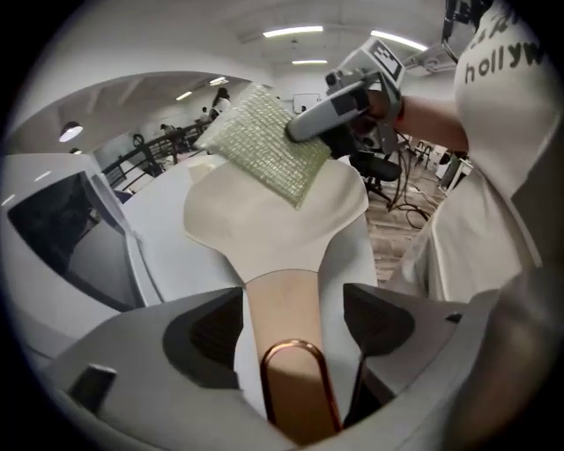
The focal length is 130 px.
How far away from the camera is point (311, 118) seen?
0.112m

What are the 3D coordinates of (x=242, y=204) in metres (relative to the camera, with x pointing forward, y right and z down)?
(0.292, -0.112, -0.037)

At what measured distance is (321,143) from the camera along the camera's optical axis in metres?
0.144

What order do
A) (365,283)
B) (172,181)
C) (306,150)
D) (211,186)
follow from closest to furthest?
1. (306,150)
2. (365,283)
3. (211,186)
4. (172,181)

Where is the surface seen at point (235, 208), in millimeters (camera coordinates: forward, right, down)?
(280, -124, -28)

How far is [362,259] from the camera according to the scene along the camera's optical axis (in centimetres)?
20.0

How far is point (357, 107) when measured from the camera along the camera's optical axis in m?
0.110

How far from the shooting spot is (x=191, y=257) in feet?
0.701

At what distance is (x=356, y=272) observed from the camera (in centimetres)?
18.5

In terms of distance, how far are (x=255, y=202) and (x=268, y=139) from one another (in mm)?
200

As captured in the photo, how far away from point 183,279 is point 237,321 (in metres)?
0.201

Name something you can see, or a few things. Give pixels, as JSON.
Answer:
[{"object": "tan handle", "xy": [285, 307]}]

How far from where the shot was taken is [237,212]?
0.278 m

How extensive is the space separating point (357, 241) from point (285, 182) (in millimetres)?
170

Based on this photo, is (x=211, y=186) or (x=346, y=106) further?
(x=211, y=186)

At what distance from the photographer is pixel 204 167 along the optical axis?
12.53 inches

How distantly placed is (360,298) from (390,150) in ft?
0.649

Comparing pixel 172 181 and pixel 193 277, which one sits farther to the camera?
pixel 172 181
